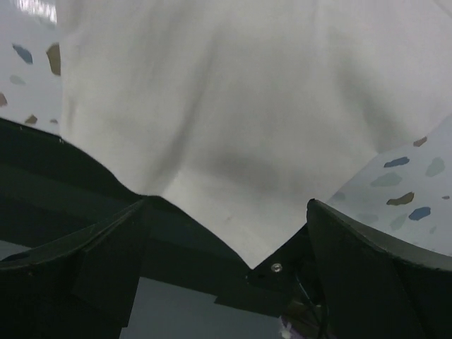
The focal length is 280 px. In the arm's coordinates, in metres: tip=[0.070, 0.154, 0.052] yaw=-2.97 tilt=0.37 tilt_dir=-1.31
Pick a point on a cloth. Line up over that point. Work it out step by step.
Cloth: pixel (246, 105)
Spot straight below the gripper: (232, 165)
Offset right in the picture ~ 0.008 m
Offset up in the picture ~ 0.041 m
Picture right, in the arm's axes = (cos(yaw), sin(yaw)) = (cos(-2.97), sin(-2.97)) = (-0.985, -0.171)
Picture up, in the arm's axes = (-sin(yaw), cos(yaw)) = (0.171, -0.985)
Move = offset right * picture right + offset up * picture up = 0.008 * (-0.985, -0.171) + 0.041 * (0.171, -0.985) = (-0.001, -0.042) m
Goal = tip + move = (0.070, 0.154) + (-0.001, -0.042) = (0.069, 0.112) m
Length of the move = sqrt((-0.001)**2 + (-0.042)**2) = 0.042 m
Lined up already (within 0.02 m)? 0.042 >= 0.02, so no
